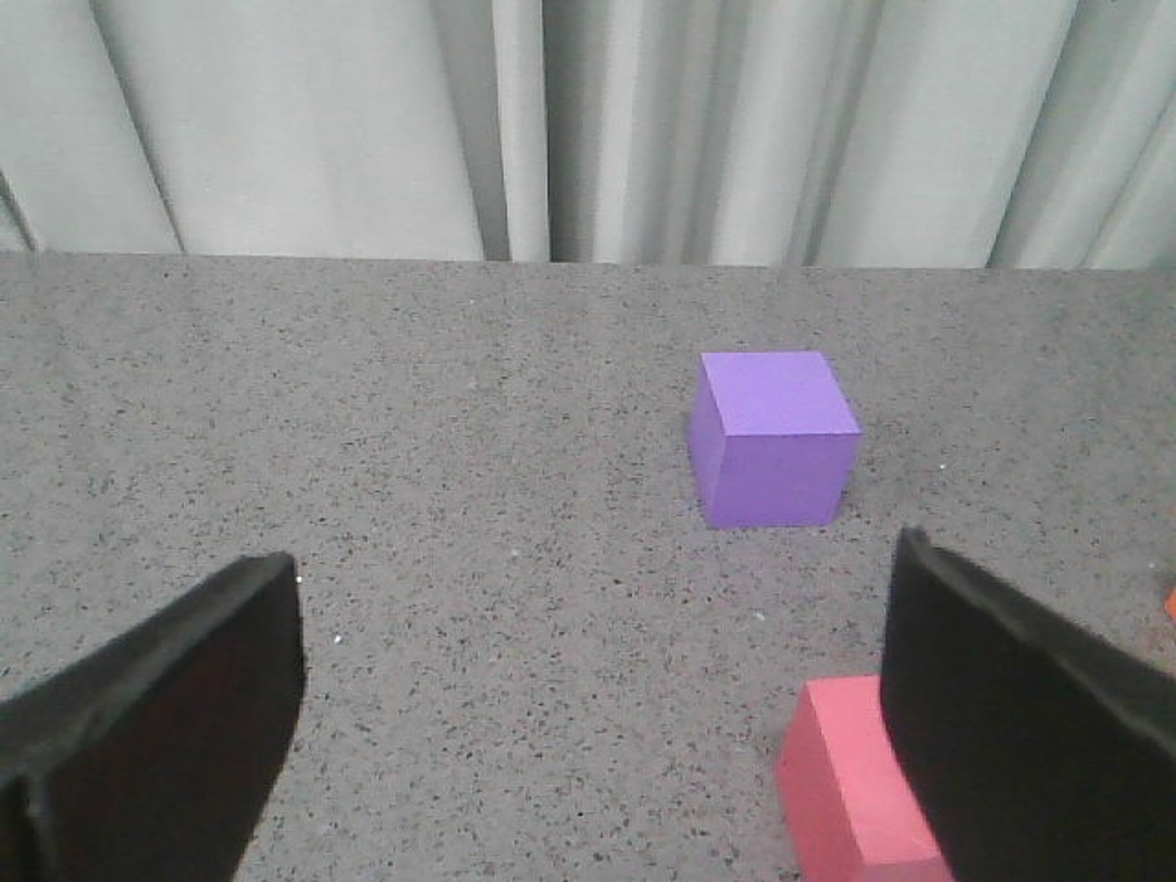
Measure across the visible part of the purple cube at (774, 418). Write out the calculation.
True size ≈ 8.2 cm
Endpoints: (773, 354), (777, 525)
Size in pixels = √((777 - 773)² + (525 - 354)²) = 171 px
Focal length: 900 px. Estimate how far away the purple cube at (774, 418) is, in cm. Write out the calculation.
Depth = focal length · true size / size in pixels = 900 · 8.2 / 171 = 43.2 cm
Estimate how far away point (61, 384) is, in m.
0.49
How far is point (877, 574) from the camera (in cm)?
41.2
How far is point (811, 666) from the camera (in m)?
0.37
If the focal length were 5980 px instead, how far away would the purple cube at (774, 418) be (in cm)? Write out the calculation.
Depth = focal length · true size / size in pixels = 5980 · 8.2 / 171 = 286.8 cm
